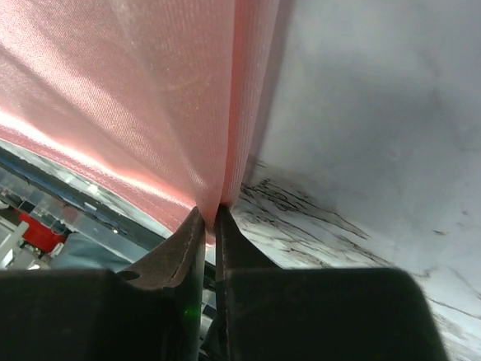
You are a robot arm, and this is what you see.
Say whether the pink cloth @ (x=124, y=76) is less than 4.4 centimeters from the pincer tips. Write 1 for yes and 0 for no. 0
